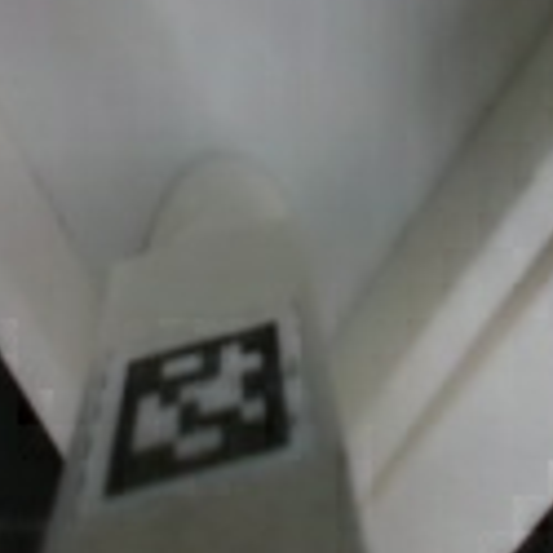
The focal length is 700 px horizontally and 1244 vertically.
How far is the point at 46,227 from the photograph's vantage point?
132 mm

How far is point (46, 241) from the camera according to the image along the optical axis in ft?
0.428

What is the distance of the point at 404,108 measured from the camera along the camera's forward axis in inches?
5.41

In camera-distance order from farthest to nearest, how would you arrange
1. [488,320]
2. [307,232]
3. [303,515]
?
[307,232], [488,320], [303,515]

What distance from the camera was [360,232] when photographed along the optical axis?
0.141m

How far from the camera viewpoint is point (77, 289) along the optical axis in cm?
13.4

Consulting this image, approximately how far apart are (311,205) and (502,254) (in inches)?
1.51

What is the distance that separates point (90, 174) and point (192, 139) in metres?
0.020

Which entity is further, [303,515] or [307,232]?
[307,232]

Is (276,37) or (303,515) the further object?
(276,37)

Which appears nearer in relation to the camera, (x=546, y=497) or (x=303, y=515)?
(x=303, y=515)

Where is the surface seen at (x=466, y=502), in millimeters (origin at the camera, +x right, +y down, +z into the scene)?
(33, 22, 124)

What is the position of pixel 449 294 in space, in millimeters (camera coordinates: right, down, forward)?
(30, 2, 120)

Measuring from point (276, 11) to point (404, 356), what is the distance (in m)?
0.044

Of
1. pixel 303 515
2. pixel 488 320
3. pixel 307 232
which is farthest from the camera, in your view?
pixel 307 232

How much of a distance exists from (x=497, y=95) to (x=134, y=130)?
7.2cm

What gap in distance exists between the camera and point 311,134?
13.7cm

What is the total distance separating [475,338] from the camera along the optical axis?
0.120 metres

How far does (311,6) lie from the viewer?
0.133 metres

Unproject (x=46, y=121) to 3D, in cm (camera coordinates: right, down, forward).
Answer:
(-4.5, -1.7, 13.4)

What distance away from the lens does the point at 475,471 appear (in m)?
0.123

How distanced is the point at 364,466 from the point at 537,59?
0.186 feet
